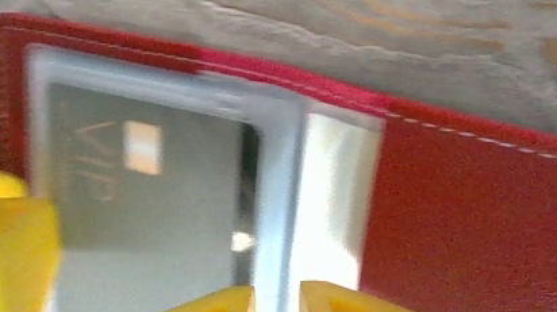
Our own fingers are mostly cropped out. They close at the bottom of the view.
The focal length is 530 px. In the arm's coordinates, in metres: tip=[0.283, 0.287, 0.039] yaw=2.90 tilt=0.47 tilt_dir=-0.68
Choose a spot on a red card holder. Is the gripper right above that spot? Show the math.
Red card holder: at (554, 246)
Spot straight below the gripper: (313, 259)
Gap right in the picture: about 0.044 m
Gap up in the picture: about 0.011 m
Picture right, in the arm's axes = (cos(yaw), sin(yaw)) = (cos(2.90), sin(2.90)) = (-0.971, 0.239)
Picture up, in the arm's axes = (-sin(yaw), cos(yaw)) = (-0.239, -0.971)
Move = gap right * picture right + gap up * picture up = 0.044 * (-0.971, 0.239) + 0.011 * (-0.239, -0.971) = (-0.045, 0.000) m
Goal = tip + move = (0.283, 0.287) + (-0.045, 0.000) = (0.238, 0.287) m
Distance to move = sqrt((-0.045)^2 + 0.000^2) = 0.045 m
Lined up (within 0.02 m)? 0.045 >= 0.02, so no
